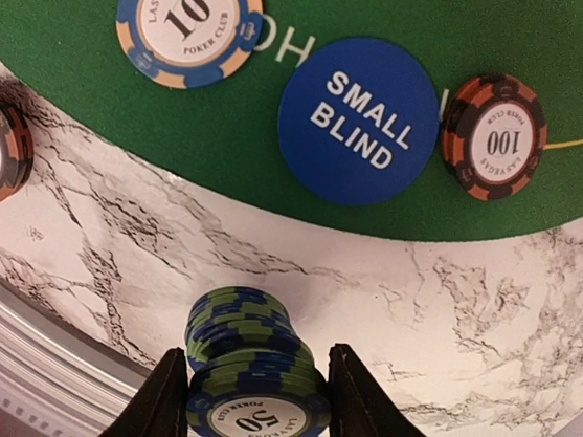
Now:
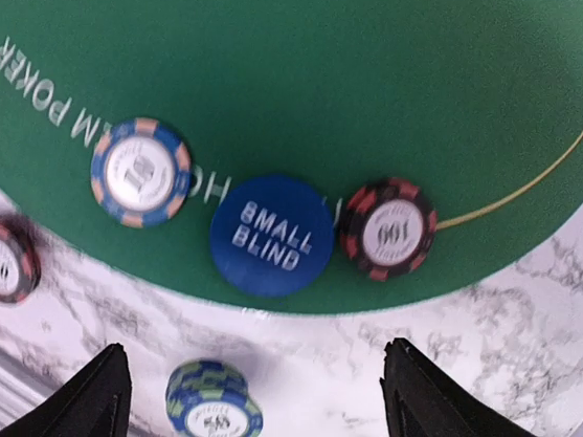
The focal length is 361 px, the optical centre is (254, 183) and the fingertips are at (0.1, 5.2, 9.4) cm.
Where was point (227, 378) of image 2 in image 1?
[274, 314]
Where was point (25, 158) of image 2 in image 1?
out of view
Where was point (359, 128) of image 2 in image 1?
[477, 6]
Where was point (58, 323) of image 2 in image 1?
[51, 230]
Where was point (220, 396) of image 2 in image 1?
[267, 340]
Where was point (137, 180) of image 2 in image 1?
[183, 26]
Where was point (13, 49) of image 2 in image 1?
out of view
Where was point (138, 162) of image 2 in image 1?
[187, 2]
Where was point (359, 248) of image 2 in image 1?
[466, 154]
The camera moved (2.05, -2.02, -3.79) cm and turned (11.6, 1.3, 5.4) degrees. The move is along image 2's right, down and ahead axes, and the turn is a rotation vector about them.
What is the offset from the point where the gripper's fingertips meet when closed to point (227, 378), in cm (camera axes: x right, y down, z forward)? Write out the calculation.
Same point in image 1: (274, 314)
Lens distortion: too large to triangulate
Estimated depth ≈ 14.0 cm
Right of the camera ≈ -1.2 cm
Down from the camera ≈ 8.4 cm
Offset = (right, down, depth) - fingertips = (-1.2, 8.4, 14.0) - (0.1, 5.2, 9.4) = (-1.3, 3.2, 4.6) cm
If I closed now, would that point be between the fingertips? no
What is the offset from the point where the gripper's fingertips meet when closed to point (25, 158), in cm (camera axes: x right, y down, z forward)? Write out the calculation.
Same point in image 1: out of view, so can't triangulate
Estimated depth ≈ 13.1 cm
Right of the camera ≈ -9.6 cm
Down from the camera ≈ -1.0 cm
Offset = (right, down, depth) - fingertips = (-9.6, -1.0, 13.1) - (0.1, 5.2, 9.4) = (-9.7, -6.2, 3.7) cm
If I closed now, would that point be between the fingertips? no
